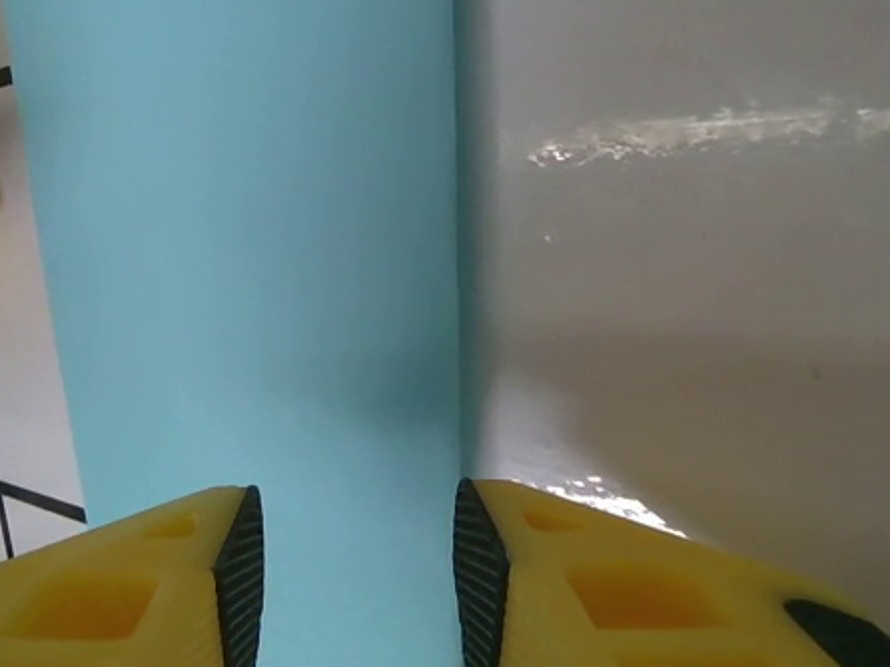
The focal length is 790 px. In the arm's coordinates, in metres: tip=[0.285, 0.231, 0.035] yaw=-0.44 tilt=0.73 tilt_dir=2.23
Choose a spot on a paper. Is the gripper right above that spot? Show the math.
Paper: at (244, 144)
Spot straight below the gripper: (466, 451)
Error right in the image ≈ -0.039 m
Error up in the image ≈ 0.043 m
Image right, in the arm's axes = (cos(yaw), sin(yaw)) = (cos(-0.44), sin(-0.44)) = (0.905, -0.426)
Image up, in the arm's axes = (-sin(yaw), cos(yaw)) = (0.426, 0.905)
Move = error right * image right + error up * image up = -0.039 * (0.905, -0.426) + 0.043 * (0.426, 0.905) = (-0.017, 0.056) m
Goal = tip + move = (0.285, 0.231) + (-0.017, 0.056) = (0.268, 0.287) m
Distance to move = sqrt((-0.017)^2 + 0.056^2) = 0.059 m
Lined up (within 0.02 m)? 0.059 >= 0.02, so no
